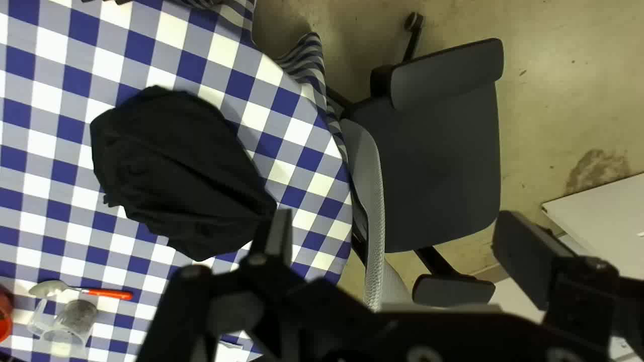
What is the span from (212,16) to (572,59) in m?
1.47

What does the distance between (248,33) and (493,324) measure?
612mm

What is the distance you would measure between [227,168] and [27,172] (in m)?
0.37

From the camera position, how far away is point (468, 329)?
0.297 ft

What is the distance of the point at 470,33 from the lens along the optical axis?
136.5 centimetres

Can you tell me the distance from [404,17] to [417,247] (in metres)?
0.80

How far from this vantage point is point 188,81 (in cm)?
60.3

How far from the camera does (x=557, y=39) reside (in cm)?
141.1

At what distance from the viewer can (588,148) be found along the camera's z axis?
65.71 inches

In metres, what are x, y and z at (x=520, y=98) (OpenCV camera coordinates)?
(0.813, -0.340, 1.513)

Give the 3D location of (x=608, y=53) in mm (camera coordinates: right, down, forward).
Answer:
(1133, -509, 1461)

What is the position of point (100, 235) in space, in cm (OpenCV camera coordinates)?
(-43.4, 10.5, 72.6)

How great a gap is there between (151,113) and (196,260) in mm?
311

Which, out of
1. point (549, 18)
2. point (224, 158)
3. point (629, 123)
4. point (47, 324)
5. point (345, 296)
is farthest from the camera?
point (629, 123)

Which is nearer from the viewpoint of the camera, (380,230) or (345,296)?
(345,296)

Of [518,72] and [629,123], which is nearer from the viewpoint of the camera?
[518,72]

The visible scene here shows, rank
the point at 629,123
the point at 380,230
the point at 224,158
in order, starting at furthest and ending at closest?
the point at 629,123 > the point at 224,158 > the point at 380,230

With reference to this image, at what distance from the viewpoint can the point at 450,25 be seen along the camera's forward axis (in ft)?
4.41

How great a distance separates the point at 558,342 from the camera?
76 millimetres

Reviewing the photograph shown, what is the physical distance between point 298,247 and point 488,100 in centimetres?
62.1

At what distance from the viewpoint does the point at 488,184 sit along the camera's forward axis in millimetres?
1079

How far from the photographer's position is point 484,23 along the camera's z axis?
1.35m

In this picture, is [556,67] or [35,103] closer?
[35,103]
